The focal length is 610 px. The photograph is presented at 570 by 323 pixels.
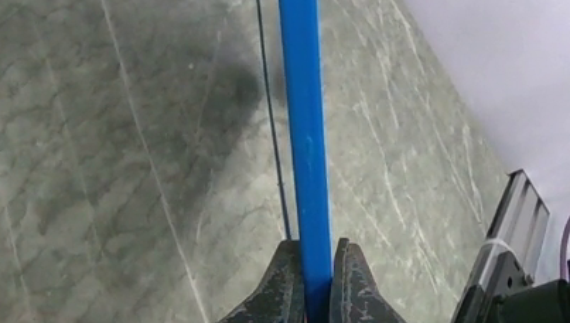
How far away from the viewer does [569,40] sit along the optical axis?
649 mm

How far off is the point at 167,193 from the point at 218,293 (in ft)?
0.18

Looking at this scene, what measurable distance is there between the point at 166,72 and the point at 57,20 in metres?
0.06

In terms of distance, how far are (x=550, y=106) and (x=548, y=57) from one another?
5.9 centimetres

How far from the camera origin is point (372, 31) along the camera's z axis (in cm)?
58.0

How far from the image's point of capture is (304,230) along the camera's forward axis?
4.16 inches

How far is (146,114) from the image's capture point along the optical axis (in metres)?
0.32

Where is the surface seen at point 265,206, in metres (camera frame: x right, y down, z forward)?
(-0.010, 0.026, 0.358)

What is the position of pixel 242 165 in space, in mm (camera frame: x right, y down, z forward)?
(-23, 2, 358)

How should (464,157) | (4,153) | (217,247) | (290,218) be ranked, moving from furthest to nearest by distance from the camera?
(464,157), (290,218), (217,247), (4,153)

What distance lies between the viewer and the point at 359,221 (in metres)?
0.42

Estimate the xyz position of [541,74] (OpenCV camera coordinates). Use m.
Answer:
(0.295, -0.100, 0.677)

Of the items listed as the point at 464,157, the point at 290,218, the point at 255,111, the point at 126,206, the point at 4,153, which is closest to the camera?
the point at 4,153

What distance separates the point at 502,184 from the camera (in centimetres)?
66.7

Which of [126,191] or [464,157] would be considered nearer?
[126,191]

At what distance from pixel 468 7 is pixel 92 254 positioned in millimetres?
560

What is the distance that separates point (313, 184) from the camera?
10.2cm

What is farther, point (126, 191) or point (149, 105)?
point (149, 105)

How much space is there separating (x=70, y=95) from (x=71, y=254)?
0.08 m

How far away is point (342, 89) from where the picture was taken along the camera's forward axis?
486 mm

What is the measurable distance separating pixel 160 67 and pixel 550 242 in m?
0.54

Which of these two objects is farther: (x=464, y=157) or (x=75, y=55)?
(x=464, y=157)

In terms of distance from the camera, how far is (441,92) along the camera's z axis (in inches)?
25.51
